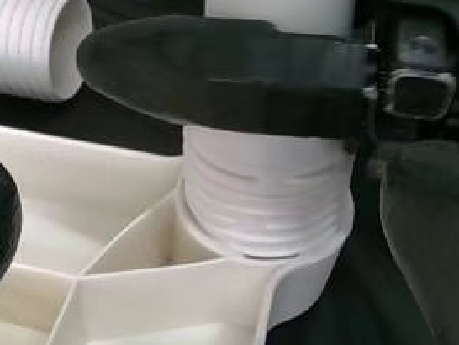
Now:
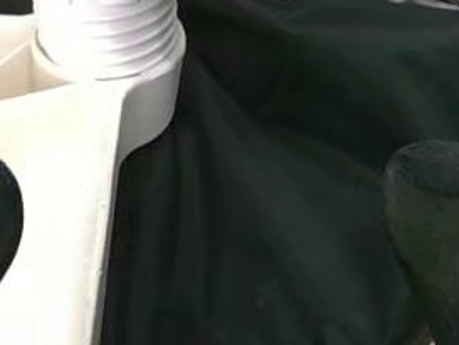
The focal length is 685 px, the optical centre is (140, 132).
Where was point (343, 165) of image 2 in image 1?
out of view
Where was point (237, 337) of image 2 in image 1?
out of view
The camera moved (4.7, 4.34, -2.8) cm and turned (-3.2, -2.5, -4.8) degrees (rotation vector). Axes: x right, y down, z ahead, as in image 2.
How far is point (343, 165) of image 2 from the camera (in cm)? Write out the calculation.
Same point in image 1: out of view, so can't triangulate
Depth by eye ≈ 23.6 cm
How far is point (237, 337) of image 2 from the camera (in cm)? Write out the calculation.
Same point in image 1: out of view, so can't triangulate
Depth by eye ≈ 18.4 cm
